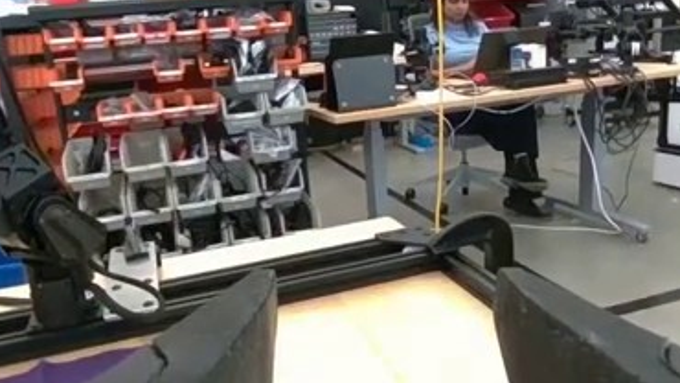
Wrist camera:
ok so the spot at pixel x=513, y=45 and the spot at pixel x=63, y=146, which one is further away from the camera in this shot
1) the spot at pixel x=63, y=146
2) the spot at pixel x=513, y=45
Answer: 2) the spot at pixel x=513, y=45
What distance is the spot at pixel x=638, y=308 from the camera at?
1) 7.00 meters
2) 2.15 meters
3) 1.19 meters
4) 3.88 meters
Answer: 2) 2.15 meters
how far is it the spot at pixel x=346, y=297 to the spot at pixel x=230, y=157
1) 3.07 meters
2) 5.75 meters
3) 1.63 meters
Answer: 3) 1.63 meters
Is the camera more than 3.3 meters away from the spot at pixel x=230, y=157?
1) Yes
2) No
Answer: 2) No
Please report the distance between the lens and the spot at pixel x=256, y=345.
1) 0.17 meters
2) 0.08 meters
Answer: 2) 0.08 meters
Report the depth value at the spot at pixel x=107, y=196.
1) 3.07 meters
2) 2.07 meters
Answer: 2) 2.07 meters
